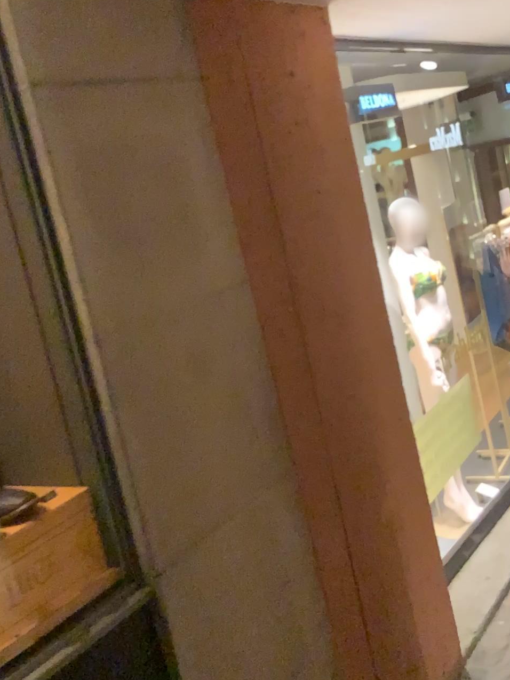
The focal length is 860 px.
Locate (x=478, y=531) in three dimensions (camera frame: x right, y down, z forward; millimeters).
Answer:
(979, 834, 3802)

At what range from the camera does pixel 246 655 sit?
2002mm

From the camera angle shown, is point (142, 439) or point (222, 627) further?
point (222, 627)

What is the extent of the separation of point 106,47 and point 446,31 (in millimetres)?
2312

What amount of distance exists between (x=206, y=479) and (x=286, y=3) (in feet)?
4.30

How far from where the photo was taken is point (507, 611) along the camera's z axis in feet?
10.4

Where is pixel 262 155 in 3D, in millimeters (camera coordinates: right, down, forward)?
(20, -479, 2198)

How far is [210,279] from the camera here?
1.99m

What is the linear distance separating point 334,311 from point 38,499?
40.9 inches

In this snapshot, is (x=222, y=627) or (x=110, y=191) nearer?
(x=110, y=191)

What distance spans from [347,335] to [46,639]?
3.94 ft

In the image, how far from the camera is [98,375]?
172 centimetres

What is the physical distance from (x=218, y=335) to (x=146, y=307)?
0.84 ft

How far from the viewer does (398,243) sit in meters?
4.53

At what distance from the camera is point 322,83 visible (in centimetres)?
245

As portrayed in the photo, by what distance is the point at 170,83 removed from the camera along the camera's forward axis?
1.92 m

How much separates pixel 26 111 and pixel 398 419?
152 centimetres

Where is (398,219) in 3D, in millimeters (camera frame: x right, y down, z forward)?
(764, -640, 4508)

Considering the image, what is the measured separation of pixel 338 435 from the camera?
240 centimetres

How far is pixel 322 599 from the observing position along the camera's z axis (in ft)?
7.44
